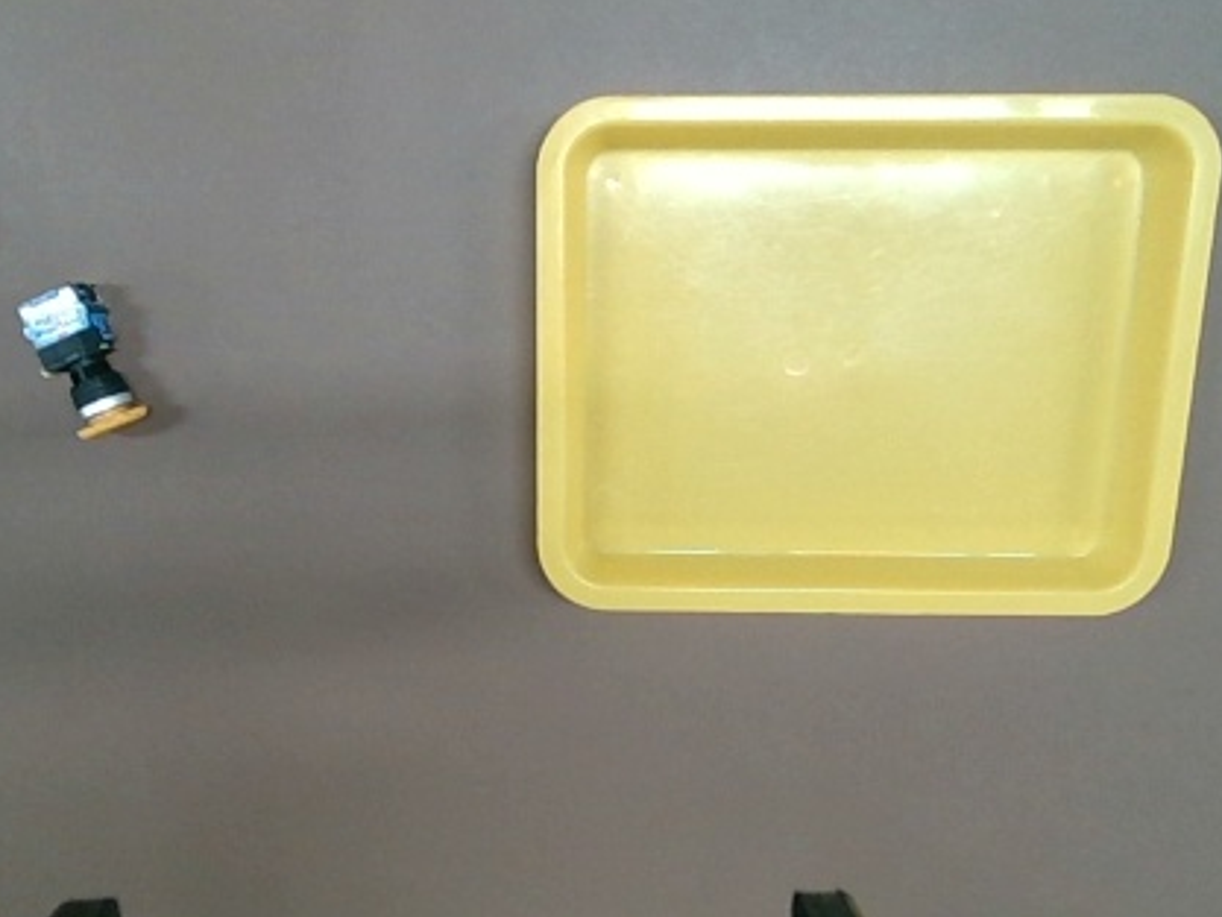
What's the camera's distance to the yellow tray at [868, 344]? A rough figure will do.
60 centimetres
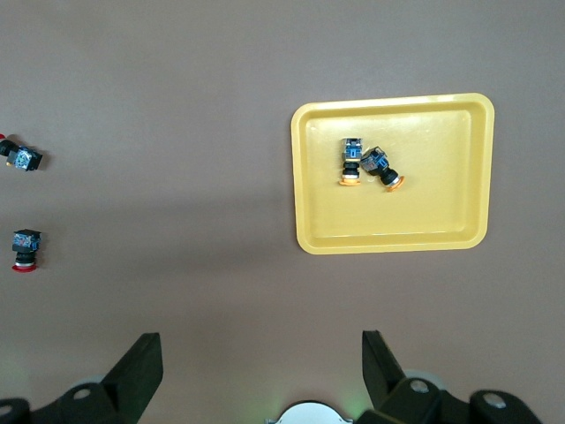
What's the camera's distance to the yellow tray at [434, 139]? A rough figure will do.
59 centimetres
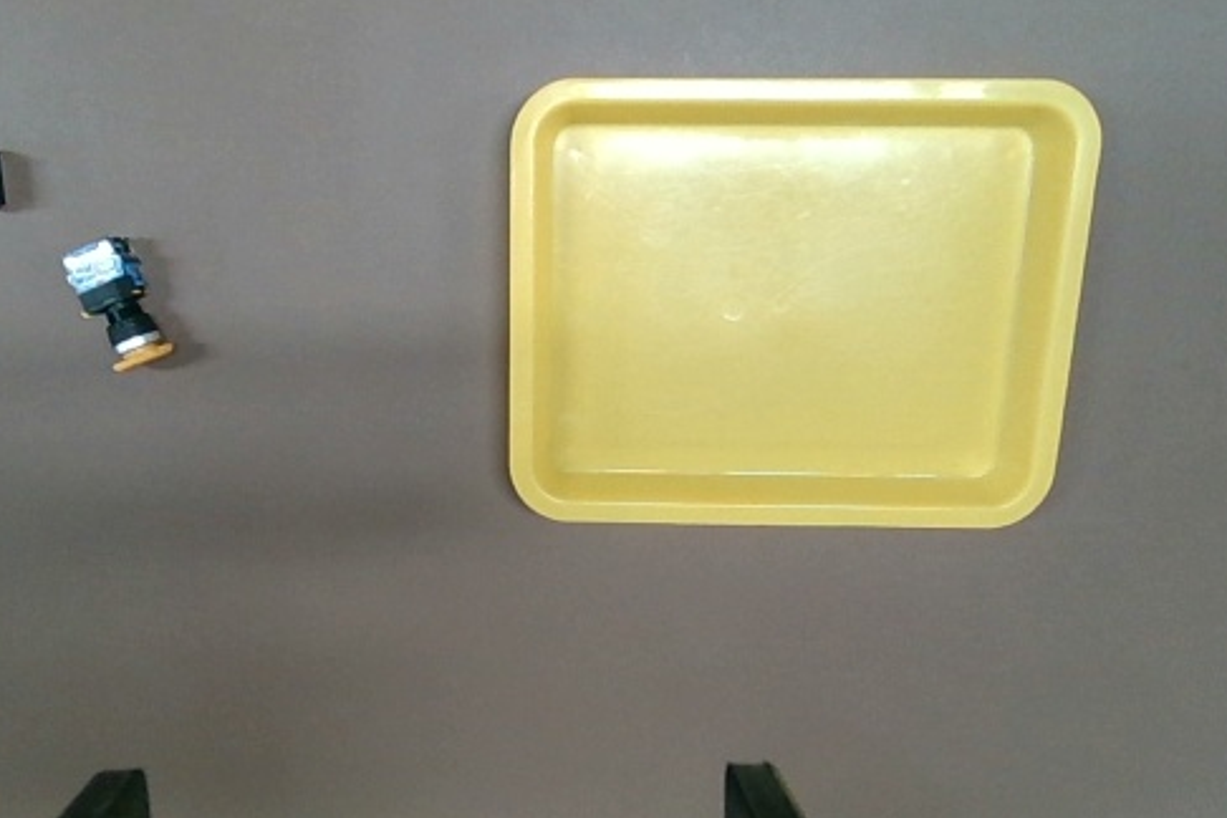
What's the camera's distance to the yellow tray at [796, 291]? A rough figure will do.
60 centimetres
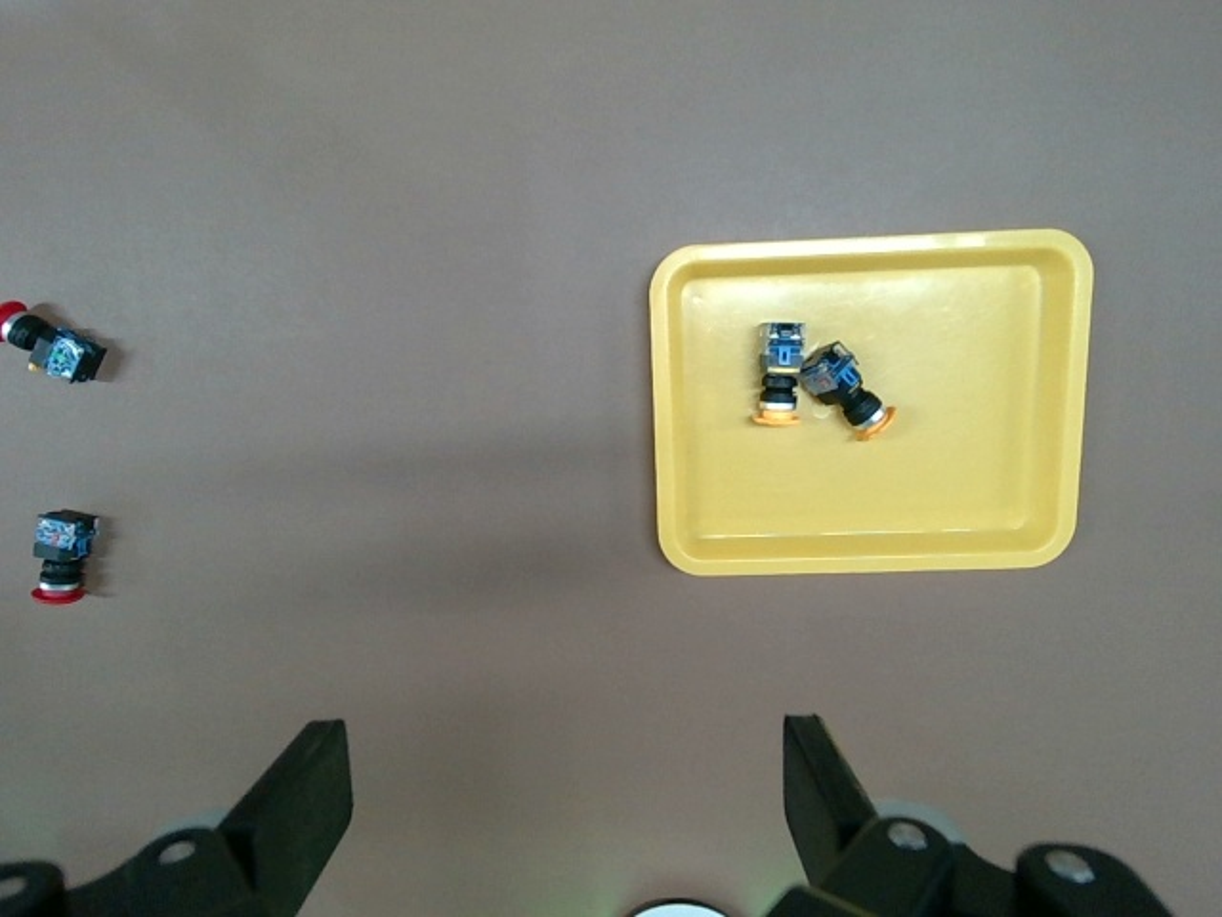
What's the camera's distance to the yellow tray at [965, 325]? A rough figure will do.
59 centimetres
